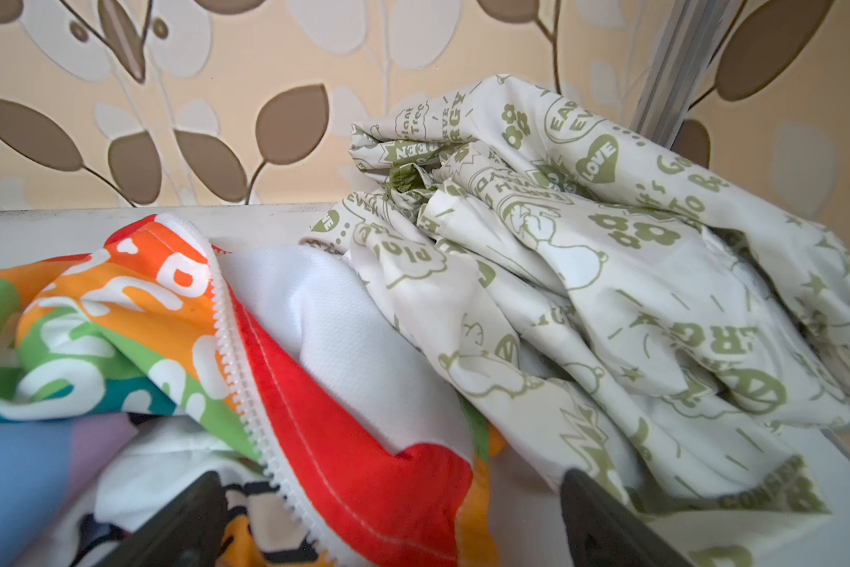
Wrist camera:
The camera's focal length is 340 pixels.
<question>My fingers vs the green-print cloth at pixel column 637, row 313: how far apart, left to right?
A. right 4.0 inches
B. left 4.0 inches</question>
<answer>A. right 4.0 inches</answer>
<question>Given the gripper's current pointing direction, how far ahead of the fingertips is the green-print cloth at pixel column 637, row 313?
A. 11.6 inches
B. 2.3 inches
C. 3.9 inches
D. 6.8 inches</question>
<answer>B. 2.3 inches</answer>
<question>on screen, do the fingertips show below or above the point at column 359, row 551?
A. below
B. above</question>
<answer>B. above</answer>
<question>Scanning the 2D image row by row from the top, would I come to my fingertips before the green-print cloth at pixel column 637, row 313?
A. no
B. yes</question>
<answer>A. no</answer>
